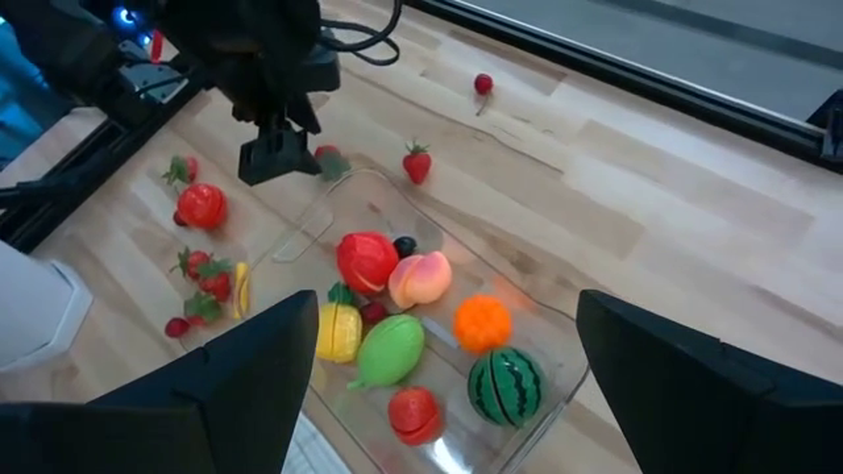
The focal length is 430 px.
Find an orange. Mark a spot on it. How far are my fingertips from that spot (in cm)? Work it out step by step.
Where the fingertips would meet: pixel (461, 309), depth ≈ 10.9 cm
Orange: pixel (484, 320), depth ≈ 36.9 cm
Forward = object depth - fingertip depth = 36.9 - 10.9 = 26.0 cm
Right of the fingertips ≈ 4.5 cm
Down from the fingertips ≈ 5.4 cm
Straight-line distance = sqrt(forward^2 + right^2 + down^2) = sqrt(26.0^2 + 4.5^2 + 5.4^2) = 26.9 cm
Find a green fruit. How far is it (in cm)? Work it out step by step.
Position in the image: (393, 342)
Edges: (374, 385), (408, 315)
Size in pixels = sqrt((408 - 374)^2 + (385 - 315)^2) = 78 px
Real size ≈ 6.7 cm
Depth = focal length * real size / size in pixels = 430 * 6.7 / 78 = 36.9 cm
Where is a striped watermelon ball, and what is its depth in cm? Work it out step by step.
Position in the image: (505, 377)
Edges: (469, 374), (542, 398)
Size in pixels = sqrt((542 - 469)^2 + (398 - 374)^2) = 77 px
Real size ≈ 5.7 cm
Depth = focal length * real size / size in pixels = 430 * 5.7 / 77 = 31.8 cm
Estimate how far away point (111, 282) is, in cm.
52.6
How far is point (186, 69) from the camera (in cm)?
64.2
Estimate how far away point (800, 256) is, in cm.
37.4
